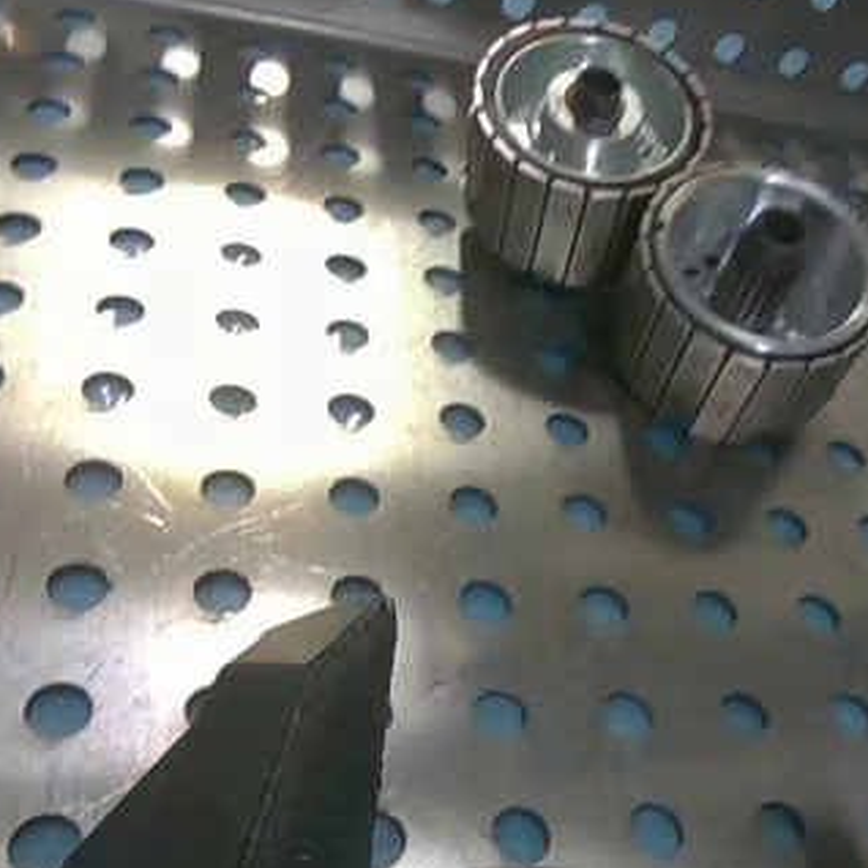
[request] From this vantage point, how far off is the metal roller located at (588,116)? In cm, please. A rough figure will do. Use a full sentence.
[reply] The estimated depth of the metal roller located at (588,116) from the camera is 17 cm.
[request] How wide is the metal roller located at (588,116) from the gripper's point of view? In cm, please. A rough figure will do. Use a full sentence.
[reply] From the image, the width of the metal roller located at (588,116) is estimated at 3 cm.
